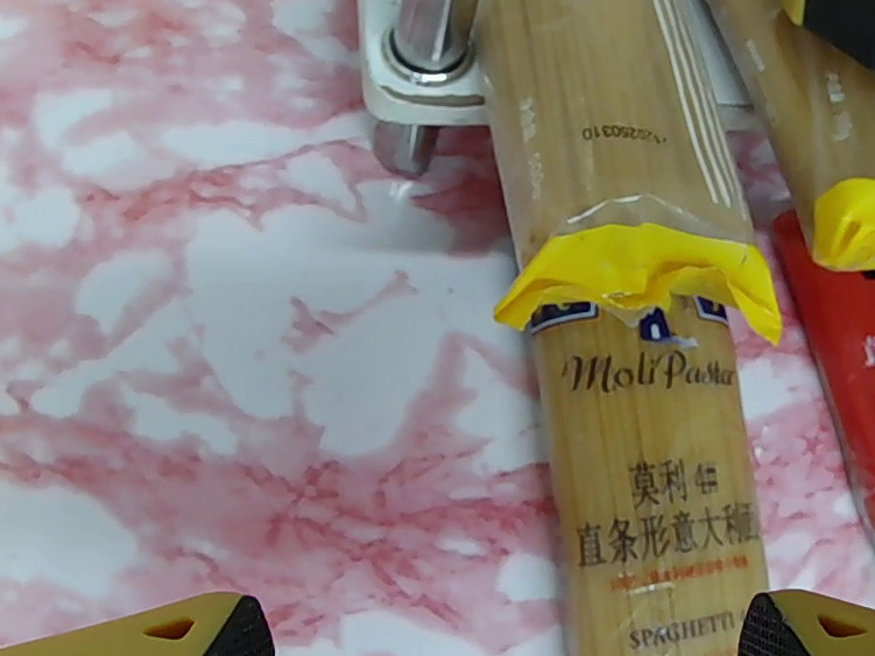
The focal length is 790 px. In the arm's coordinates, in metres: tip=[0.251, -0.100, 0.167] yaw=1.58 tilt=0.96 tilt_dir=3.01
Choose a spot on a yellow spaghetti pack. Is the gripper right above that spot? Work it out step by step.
Yellow spaghetti pack: pixel (623, 196)
Going straight down, the gripper lands at: (360, 616)
Gap right in the picture ~ 0.055 m
Gap up in the picture ~ 0.102 m
Picture right, in the arm's axes = (cos(yaw), sin(yaw)) = (cos(1.58), sin(1.58)) = (-0.009, 1.000)
Picture up, in the arm's axes = (-sin(yaw), cos(yaw)) = (-1.000, -0.009)
Move = gap right * picture right + gap up * picture up = 0.055 * (-0.009, 1.000) + 0.102 * (-1.000, -0.009) = (-0.102, 0.054) m
Goal = tip + move = (0.251, -0.100) + (-0.102, 0.054) = (0.149, -0.046) m
Distance to move = sqrt((-0.102)**2 + 0.054**2) = 0.115 m
Lined up (within 0.02 m)? 0.115 >= 0.02, so no
